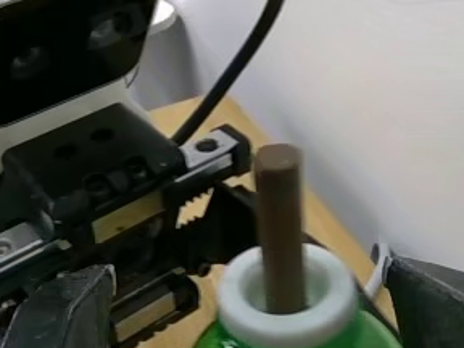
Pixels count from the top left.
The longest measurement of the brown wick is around 2.7 centimetres.
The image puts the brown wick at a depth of 9.7 centimetres.
